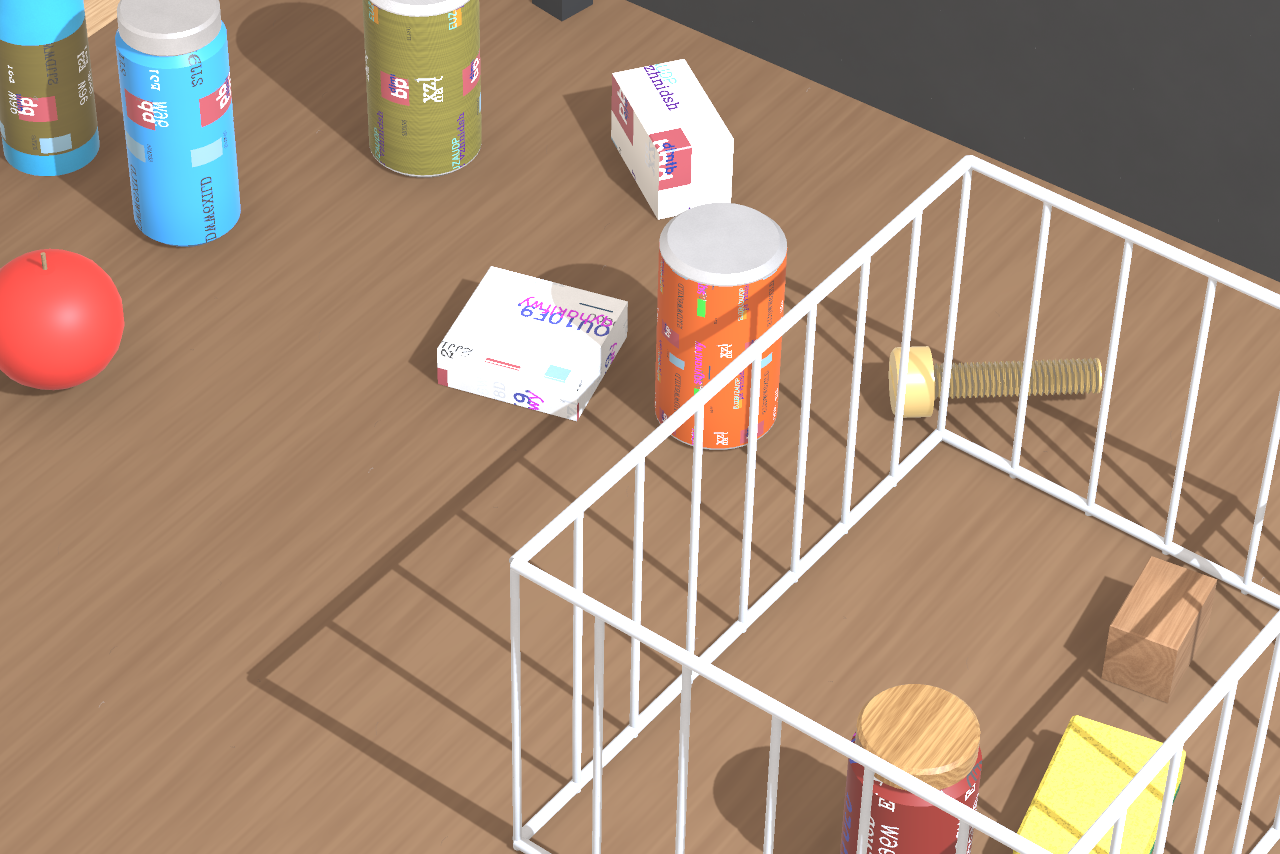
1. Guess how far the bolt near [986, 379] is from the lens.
About 181 cm.
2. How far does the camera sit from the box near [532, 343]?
182 cm, roughly.
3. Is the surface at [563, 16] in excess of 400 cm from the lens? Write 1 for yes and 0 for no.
0
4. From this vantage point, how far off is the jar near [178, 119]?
It's roughly 185 cm from the lens.
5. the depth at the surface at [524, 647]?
It's 169 cm away.
